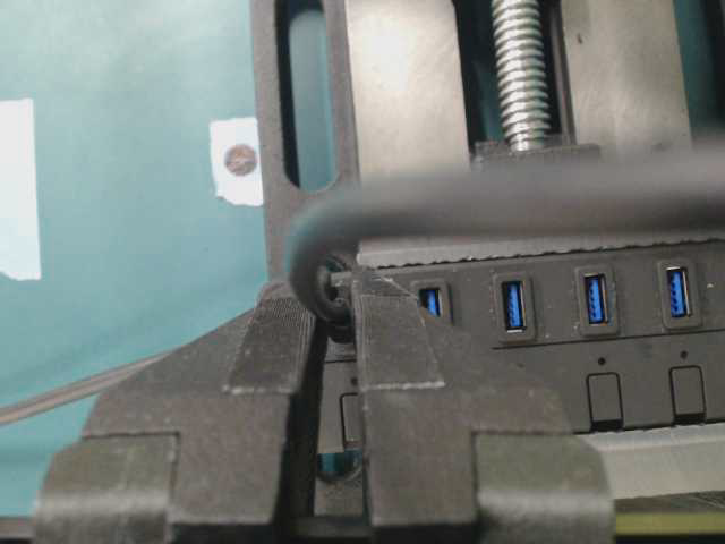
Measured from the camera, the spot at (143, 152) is 0.250 m away.
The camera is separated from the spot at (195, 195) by 0.249 m.
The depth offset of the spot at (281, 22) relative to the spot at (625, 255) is 0.060 m.
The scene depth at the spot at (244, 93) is 0.251 m.
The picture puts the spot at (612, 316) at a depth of 0.185 m.
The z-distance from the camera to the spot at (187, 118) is 0.251 m.
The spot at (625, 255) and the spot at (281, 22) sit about 0.138 m from each other.
